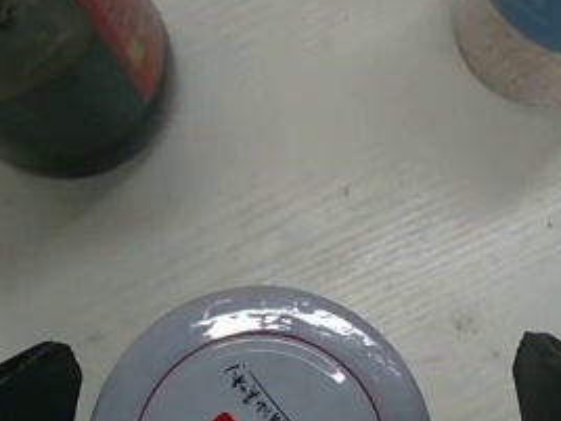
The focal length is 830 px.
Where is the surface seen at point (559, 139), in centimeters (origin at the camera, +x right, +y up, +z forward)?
(8.5, 2.2, 24.7)

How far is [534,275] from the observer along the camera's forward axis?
238 millimetres

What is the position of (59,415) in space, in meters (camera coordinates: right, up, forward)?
(-0.038, -0.035, 0.141)

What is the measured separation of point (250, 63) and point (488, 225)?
88mm

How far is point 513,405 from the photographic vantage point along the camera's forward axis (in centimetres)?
23.0

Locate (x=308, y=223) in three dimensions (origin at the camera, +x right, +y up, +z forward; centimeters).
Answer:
(0.9, -0.4, 24.6)

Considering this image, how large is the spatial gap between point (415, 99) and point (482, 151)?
1.03 inches

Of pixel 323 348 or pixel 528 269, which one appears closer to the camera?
pixel 323 348

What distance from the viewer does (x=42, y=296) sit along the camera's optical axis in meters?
0.246

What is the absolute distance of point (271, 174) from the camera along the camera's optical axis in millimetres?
250

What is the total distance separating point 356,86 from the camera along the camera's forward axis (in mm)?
256

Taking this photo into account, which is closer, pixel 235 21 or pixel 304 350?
pixel 304 350

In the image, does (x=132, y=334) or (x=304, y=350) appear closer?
(x=304, y=350)

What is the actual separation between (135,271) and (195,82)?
6.1 centimetres

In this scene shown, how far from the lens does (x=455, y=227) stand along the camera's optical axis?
243mm

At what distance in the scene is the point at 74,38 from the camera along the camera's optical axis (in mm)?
185

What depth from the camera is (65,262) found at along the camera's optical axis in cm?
24.8

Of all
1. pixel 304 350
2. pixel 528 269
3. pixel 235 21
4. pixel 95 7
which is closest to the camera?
pixel 304 350

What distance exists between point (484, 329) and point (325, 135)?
75 millimetres

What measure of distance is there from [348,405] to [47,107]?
0.106m

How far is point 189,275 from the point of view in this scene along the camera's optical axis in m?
0.245

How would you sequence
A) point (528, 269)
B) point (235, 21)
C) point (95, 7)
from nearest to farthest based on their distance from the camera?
point (95, 7), point (528, 269), point (235, 21)

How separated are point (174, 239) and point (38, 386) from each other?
0.118 meters
